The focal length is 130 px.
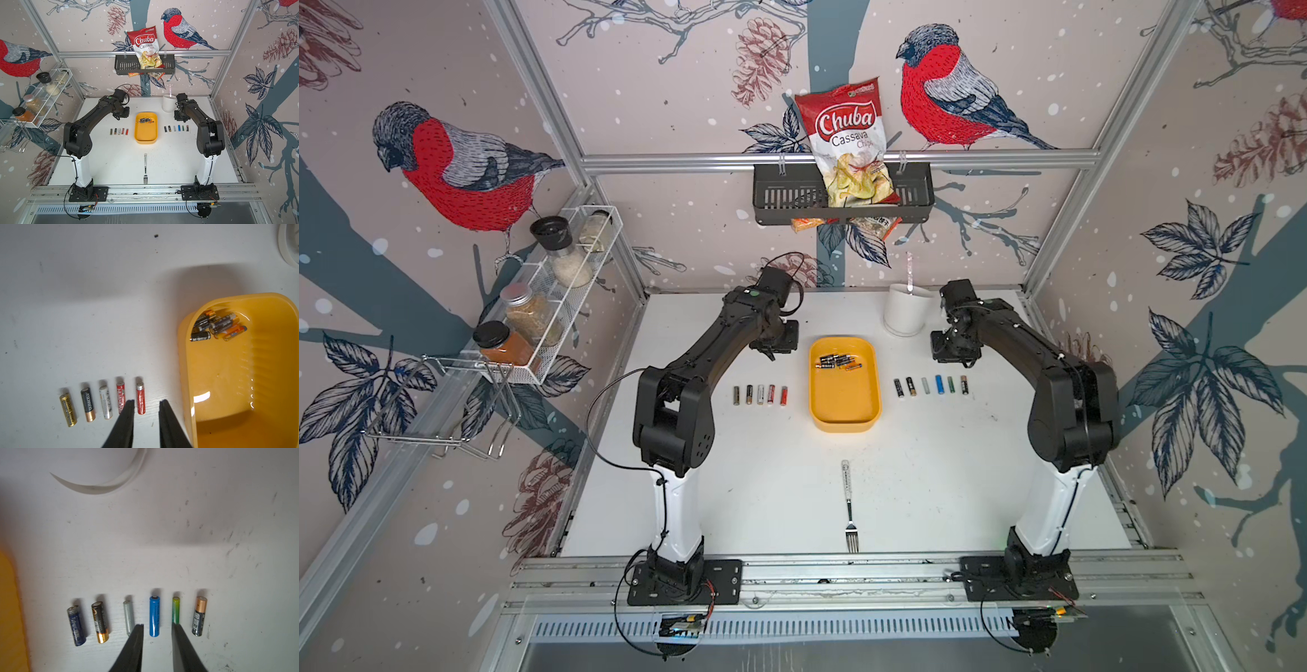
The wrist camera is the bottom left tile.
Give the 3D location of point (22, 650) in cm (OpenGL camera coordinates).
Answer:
(-16.5, -11.0, -17.3)

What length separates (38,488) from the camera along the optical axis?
15.7cm

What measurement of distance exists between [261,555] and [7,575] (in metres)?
0.328

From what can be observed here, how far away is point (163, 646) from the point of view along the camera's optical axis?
0.182m

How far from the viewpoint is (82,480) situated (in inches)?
6.08

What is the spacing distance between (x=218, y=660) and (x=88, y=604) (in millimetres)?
205

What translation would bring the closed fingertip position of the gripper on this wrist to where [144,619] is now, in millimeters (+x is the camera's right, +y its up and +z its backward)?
(-12, -27, -81)

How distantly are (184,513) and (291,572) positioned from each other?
0.175 meters

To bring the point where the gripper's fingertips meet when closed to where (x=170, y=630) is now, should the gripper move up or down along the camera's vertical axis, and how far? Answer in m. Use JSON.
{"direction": "down", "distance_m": 0.044}

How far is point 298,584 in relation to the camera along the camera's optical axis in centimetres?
17.0

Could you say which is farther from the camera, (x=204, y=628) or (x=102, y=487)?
(x=204, y=628)

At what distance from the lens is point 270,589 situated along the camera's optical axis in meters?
0.172

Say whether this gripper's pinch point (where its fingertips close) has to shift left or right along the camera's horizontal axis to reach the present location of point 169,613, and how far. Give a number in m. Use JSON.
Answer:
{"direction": "right", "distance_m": 0.023}

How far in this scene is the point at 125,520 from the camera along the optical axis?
16.1 centimetres

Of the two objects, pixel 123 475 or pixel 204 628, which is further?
pixel 204 628

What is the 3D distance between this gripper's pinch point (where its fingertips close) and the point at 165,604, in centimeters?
8.1

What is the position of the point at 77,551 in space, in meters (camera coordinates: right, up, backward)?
(-0.091, 0.010, -0.166)

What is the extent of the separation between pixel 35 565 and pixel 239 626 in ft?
0.954

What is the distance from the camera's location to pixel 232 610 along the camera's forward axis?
0.576 feet

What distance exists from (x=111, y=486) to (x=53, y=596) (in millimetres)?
153

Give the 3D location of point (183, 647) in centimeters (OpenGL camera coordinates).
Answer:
(1.9, -4.5, -6.9)

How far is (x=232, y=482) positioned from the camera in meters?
0.155

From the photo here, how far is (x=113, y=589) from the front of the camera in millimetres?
172

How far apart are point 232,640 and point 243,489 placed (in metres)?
0.199
